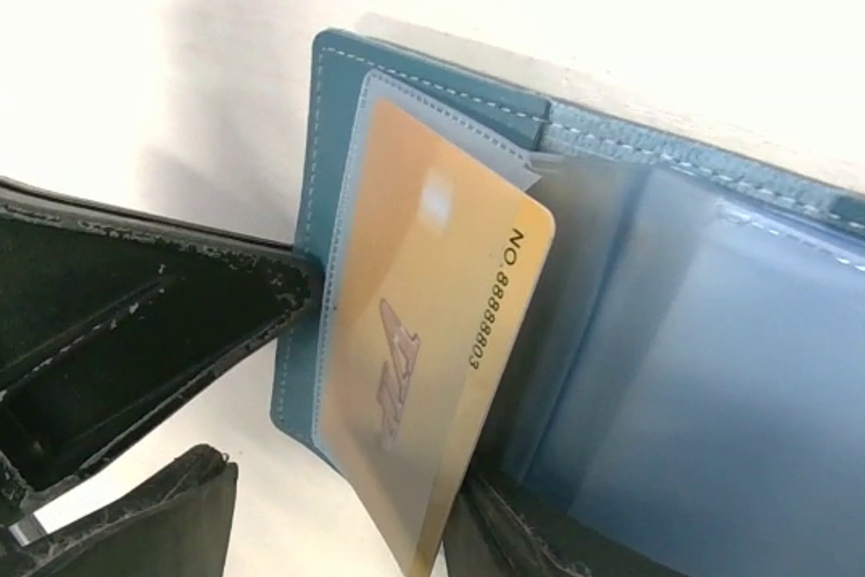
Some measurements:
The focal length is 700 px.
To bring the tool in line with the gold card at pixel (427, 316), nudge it right.
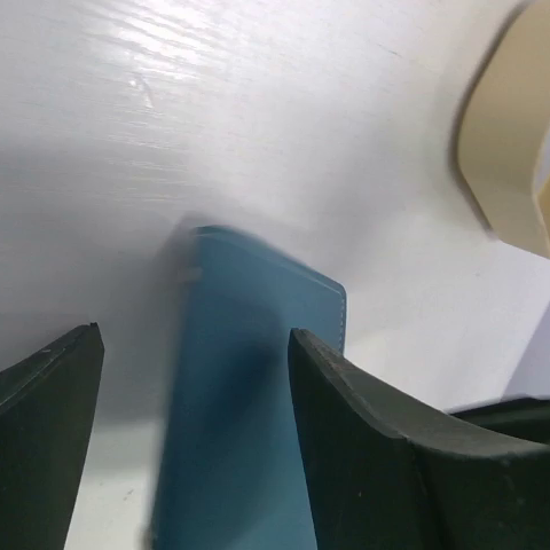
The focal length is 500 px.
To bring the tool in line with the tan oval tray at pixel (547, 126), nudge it right.
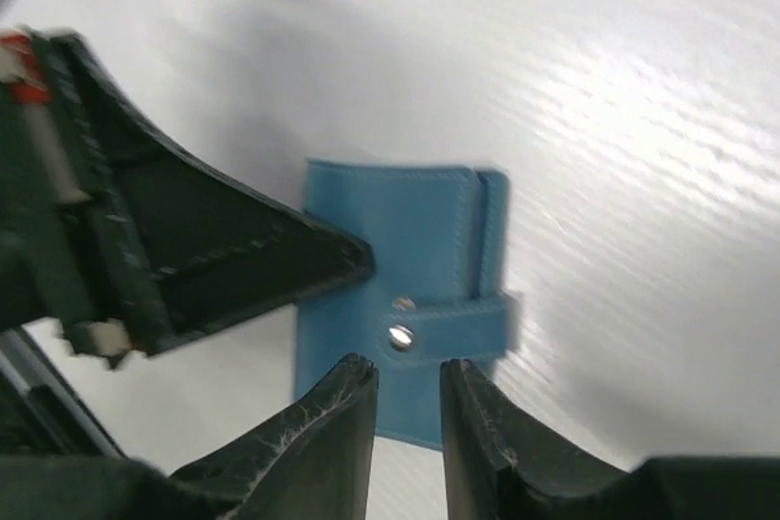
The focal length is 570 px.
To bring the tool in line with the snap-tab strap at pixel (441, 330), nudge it right.
